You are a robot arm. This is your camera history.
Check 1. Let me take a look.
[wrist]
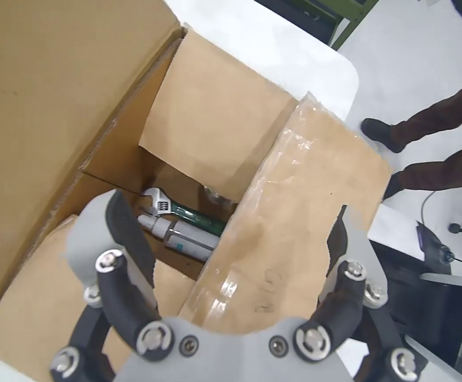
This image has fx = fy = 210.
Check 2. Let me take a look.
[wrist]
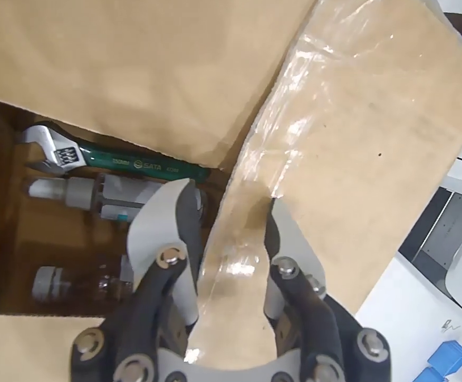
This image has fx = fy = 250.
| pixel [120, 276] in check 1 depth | 7 cm. |
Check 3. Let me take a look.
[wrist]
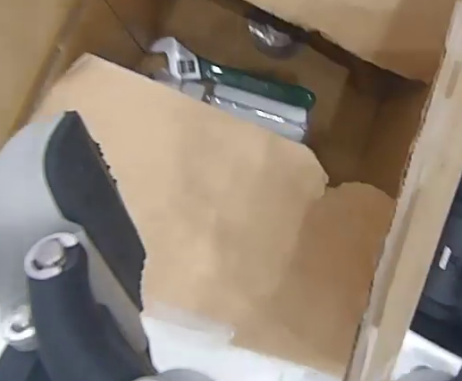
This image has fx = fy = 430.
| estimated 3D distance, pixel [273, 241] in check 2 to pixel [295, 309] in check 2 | 4 cm. |
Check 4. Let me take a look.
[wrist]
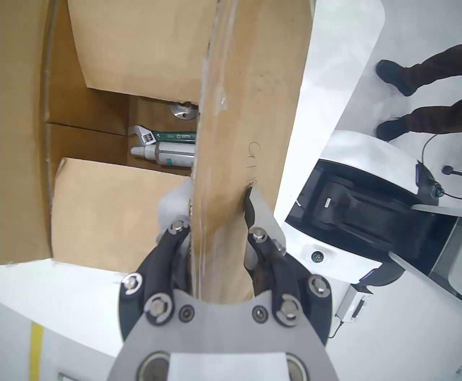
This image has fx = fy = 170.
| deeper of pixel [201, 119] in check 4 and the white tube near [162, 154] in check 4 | The white tube near [162, 154] in check 4. |
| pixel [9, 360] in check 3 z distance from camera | 9 cm. |
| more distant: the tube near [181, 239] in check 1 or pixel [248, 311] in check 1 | The tube near [181, 239] in check 1. |
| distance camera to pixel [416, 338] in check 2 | 241 cm. |
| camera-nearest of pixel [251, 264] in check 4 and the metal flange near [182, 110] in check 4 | Pixel [251, 264] in check 4. |
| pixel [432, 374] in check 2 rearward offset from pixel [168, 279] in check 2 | 256 cm. |
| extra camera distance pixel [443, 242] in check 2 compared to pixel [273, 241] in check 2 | 53 cm. |
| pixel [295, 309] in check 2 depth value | 7 cm. |
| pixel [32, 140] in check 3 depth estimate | 10 cm. |
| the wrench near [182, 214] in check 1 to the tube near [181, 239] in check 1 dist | 4 cm. |
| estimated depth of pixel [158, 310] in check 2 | 7 cm. |
